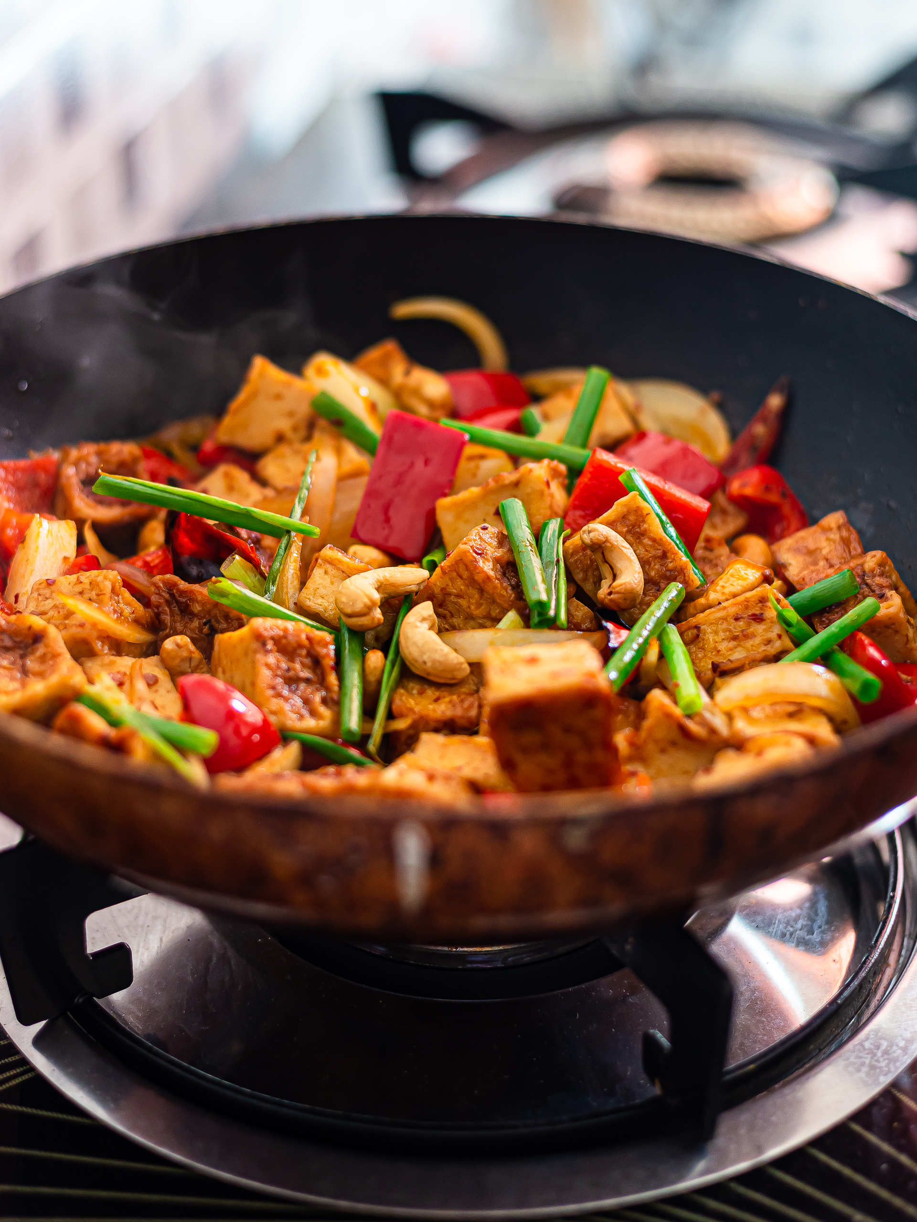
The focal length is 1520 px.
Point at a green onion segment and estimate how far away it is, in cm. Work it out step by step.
Position in the image: (198, 505)
Edge pixels: (95, 480), (321, 531)
Apparent size = √((321 − 95)² + (531 − 480)²) = 232 px
Real size ≈ 6.0 cm
Depth = focal length × real size / apparent size = 1520 × 6.0 / 232 = 39.3 cm
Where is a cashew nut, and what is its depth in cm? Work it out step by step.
Position in the image: (373, 592)
Edge pixels: (340, 612), (424, 568)
Apparent size = √((424 − 340)² + (612 − 568)²) = 95 px
Real size ≈ 2.3 cm
Depth = focal length × real size / apparent size = 1520 × 2.3 / 95 = 36.8 cm
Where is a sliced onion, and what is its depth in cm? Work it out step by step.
Position in the image: (512, 637)
Edge pixels: (440, 639), (607, 636)
Apparent size = √((607 − 440)² + (639 − 636)²) = 167 px
Real size ≈ 4.1 cm
Depth = focal length × real size / apparent size = 1520 × 4.1 / 167 = 37.3 cm
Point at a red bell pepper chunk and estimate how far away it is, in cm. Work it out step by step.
Position in the image: (407, 484)
Edge pixels: (385, 550), (429, 420)
Apparent size = √((429 − 385)² + (550 − 420)²) = 137 px
Real size ≈ 3.7 cm
Depth = focal length × real size / apparent size = 1520 × 3.7 / 137 = 41.1 cm
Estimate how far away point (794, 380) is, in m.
0.461
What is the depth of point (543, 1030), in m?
0.359
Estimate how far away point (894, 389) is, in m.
0.431
